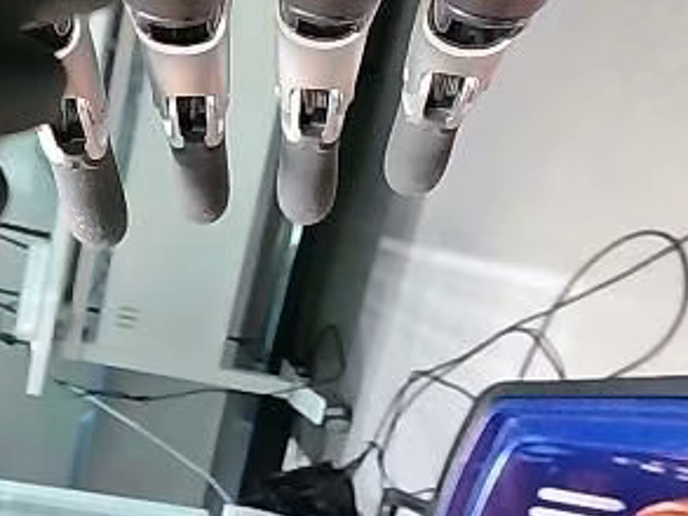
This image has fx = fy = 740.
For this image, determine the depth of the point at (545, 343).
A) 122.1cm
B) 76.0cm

A)

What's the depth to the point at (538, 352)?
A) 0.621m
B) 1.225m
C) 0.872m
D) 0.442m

B)

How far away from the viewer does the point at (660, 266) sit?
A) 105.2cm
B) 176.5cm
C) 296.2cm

A)

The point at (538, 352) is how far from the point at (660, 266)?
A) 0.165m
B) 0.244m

B)

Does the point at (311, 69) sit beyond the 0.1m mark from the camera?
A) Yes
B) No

A)

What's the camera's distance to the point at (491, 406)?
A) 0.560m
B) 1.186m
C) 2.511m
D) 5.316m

A)

